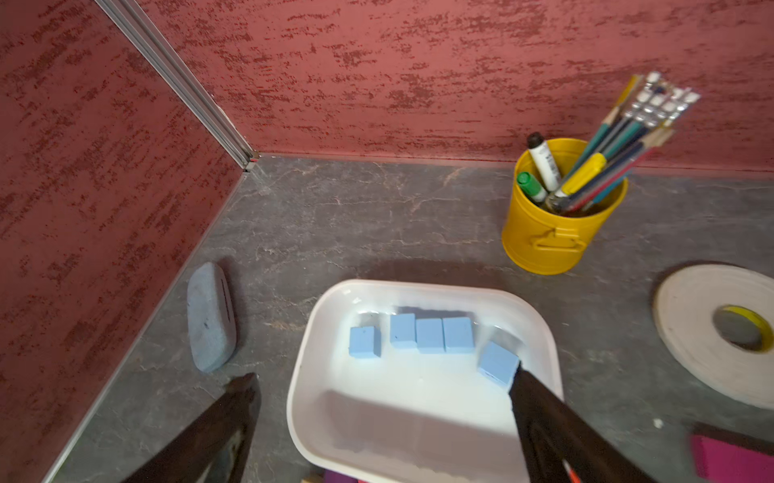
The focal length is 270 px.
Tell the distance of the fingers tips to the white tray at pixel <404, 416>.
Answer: roughly 0.24 meters
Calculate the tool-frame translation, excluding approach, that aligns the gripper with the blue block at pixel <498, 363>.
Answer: right 0.11 meters, down 0.14 meters
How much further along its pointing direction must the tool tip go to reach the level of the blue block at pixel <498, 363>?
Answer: roughly 0.13 meters
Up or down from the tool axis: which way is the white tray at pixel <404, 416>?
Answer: down
